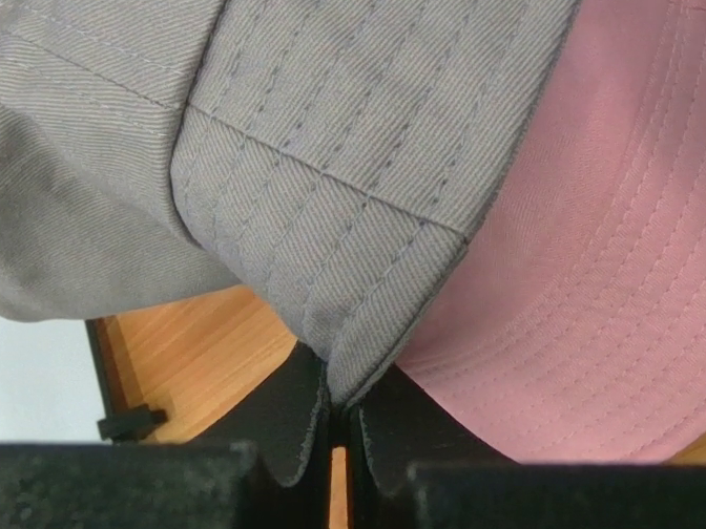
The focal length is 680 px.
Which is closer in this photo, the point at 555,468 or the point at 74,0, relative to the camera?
the point at 555,468

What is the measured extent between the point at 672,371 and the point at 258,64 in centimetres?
13.3

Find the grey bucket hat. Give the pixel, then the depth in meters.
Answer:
(216, 54), 0.101 meters

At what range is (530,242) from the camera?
17.3 centimetres

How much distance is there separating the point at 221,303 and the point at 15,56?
328mm

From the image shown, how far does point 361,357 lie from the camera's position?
0.093m

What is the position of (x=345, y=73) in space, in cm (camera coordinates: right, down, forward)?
(-0.1, -2.7, 9.5)

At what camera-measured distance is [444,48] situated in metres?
0.092

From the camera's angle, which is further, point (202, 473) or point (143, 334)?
point (143, 334)

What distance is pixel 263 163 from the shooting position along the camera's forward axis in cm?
9.7

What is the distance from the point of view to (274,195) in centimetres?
9.7

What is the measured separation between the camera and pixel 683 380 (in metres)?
0.173

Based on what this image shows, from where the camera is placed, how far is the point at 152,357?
451mm

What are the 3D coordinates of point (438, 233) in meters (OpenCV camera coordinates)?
(0.011, -0.004, 0.088)

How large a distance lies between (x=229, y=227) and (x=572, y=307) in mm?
110

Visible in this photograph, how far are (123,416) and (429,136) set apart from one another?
370mm

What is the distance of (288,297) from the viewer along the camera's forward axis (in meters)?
0.099
